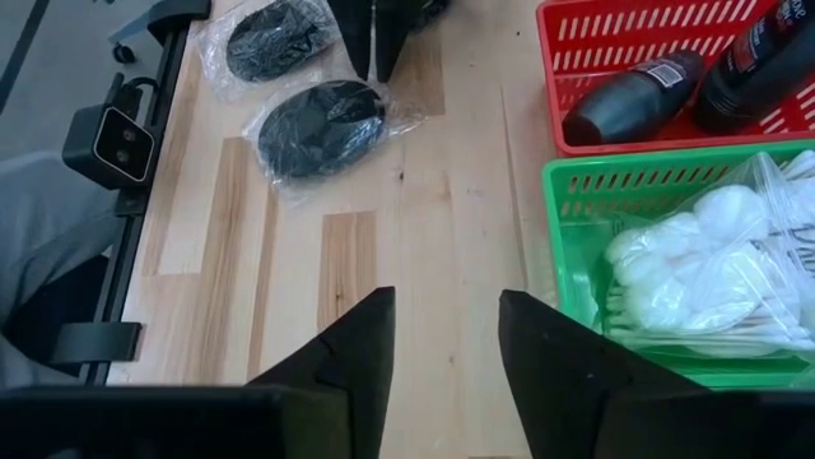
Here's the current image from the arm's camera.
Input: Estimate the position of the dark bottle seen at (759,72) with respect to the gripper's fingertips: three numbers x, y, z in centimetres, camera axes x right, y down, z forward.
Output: 17.7, -10.3, 10.9
